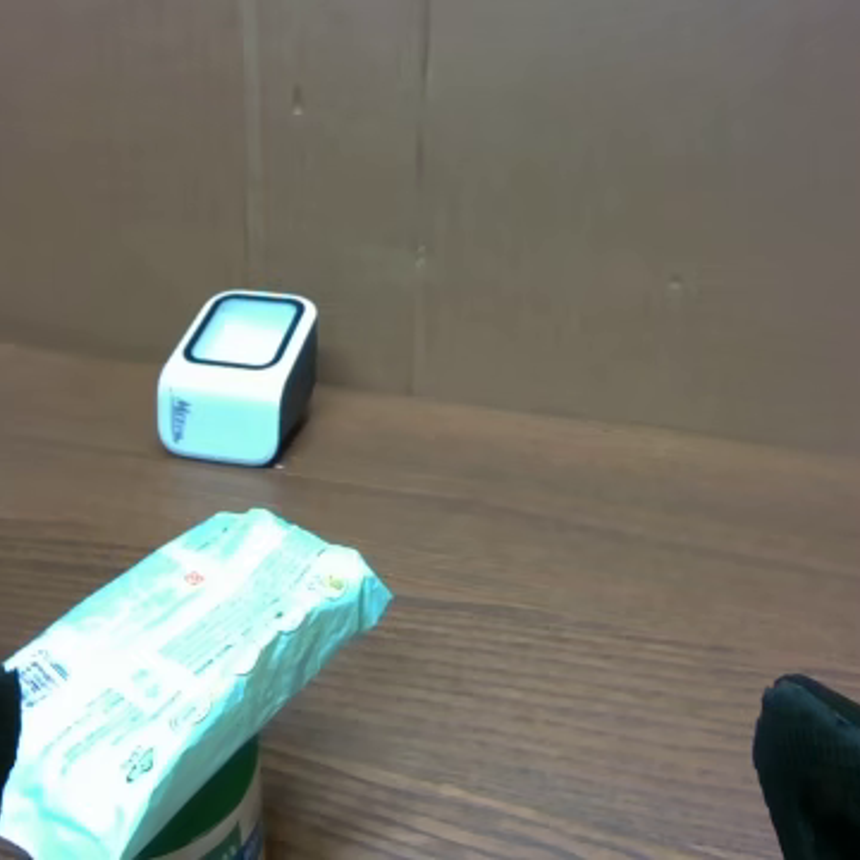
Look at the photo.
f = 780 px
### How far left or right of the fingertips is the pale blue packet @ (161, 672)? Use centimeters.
5.9 cm to the left

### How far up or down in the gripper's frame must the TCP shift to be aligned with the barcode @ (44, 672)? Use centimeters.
6.8 cm down

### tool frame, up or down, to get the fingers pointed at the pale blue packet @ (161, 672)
Down

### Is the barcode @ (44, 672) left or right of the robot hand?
Left

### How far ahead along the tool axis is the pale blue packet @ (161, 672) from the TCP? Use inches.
3.3 in

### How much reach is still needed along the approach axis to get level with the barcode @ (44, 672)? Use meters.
0.082 m

